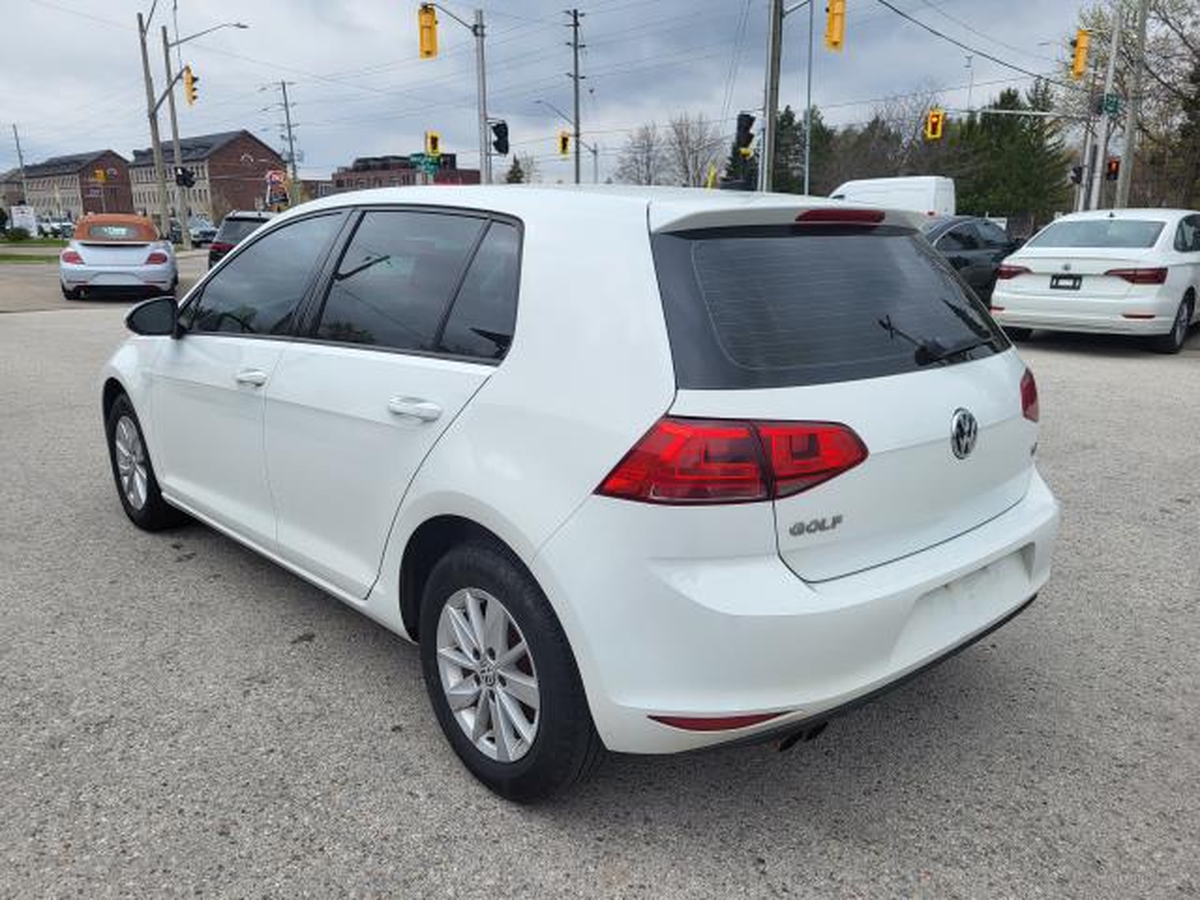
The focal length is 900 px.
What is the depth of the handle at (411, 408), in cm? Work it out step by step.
Edges: (388, 402), (441, 415)
Actual span ≈ 13.0 cm
Span in pixels = √((441 − 388)² + (415 − 402)²) = 55 px
Depth = focal length × actual span / span in pixels = 900 × 13.0 / 55 = 212.7 cm
